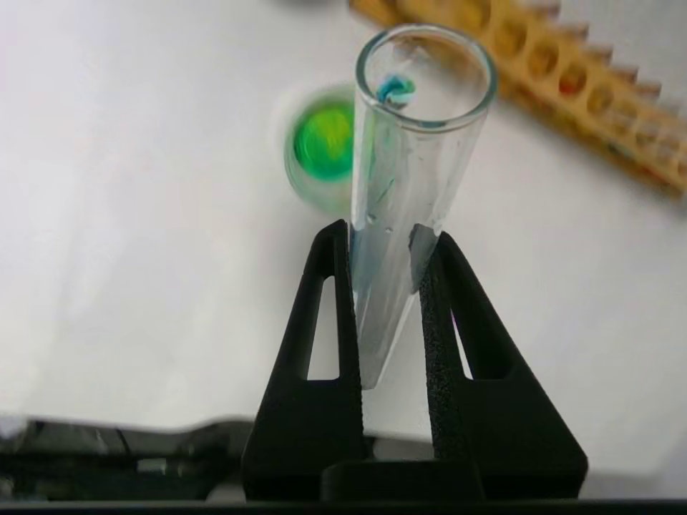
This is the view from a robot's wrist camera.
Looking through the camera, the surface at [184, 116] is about 13 inches away.
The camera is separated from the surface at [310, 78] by 13 inches.
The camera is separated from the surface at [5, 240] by 12 inches.
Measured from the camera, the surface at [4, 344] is 13 inches away.
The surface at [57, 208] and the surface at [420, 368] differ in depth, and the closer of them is the surface at [57, 208].
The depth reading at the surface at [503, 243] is 18 inches.
